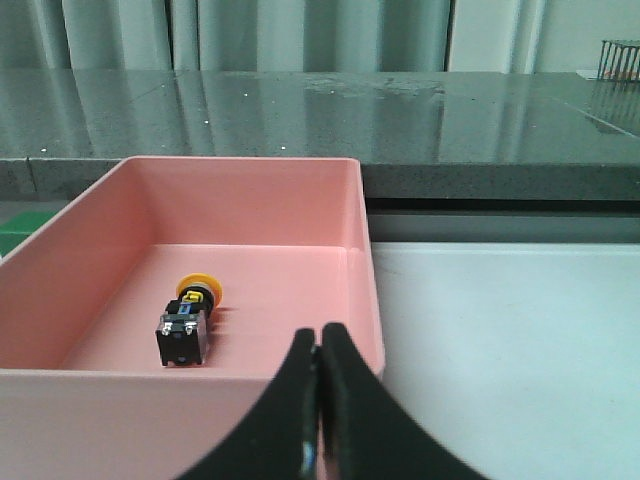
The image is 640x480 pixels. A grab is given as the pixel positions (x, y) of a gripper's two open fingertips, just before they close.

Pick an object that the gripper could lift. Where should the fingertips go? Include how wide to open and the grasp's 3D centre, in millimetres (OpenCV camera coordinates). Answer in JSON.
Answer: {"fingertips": [[139, 336], [233, 334]], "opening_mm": 71, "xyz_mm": [-100, 83, 382]}

